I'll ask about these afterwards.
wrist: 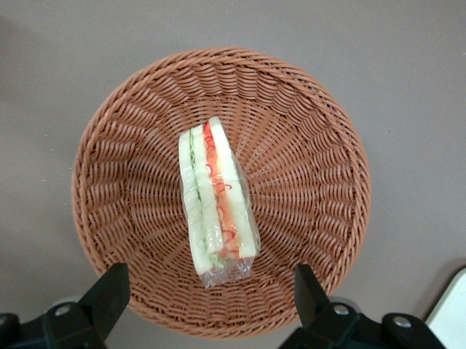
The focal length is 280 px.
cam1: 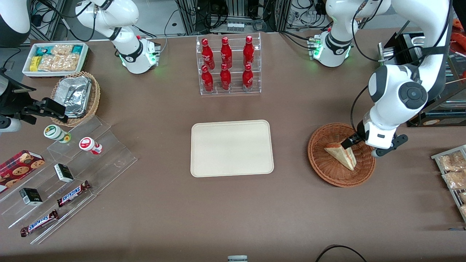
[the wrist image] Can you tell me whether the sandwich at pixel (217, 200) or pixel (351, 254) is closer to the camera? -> sandwich at pixel (217, 200)
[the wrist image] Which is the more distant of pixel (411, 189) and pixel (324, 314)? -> pixel (411, 189)
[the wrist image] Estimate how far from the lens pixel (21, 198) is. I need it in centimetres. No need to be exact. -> 33
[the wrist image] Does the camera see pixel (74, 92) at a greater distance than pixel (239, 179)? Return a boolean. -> true
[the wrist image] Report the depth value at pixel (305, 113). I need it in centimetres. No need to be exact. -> 28
